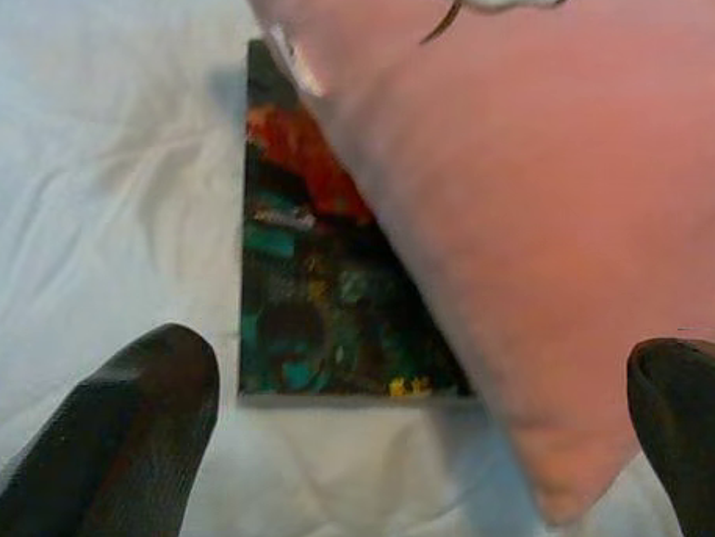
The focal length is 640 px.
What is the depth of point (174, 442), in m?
0.08
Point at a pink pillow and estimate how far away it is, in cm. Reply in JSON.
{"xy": [610, 166], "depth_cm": 21.3}
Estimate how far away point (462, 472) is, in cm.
29.5
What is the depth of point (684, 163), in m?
0.22
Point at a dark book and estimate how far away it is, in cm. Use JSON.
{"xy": [323, 307], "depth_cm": 29.5}
